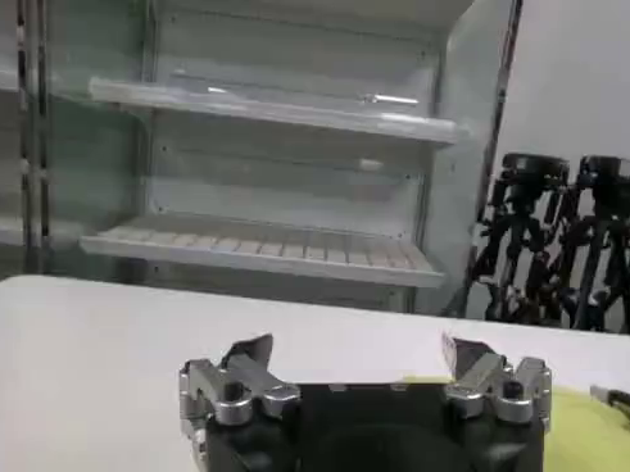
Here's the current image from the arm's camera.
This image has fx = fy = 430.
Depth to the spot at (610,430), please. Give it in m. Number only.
0.357

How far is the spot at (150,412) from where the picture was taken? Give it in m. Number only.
0.345

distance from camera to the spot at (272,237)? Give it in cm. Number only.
125.2

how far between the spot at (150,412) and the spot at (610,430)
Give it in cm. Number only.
39.5

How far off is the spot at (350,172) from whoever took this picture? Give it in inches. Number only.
54.2

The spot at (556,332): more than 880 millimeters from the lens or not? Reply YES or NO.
NO

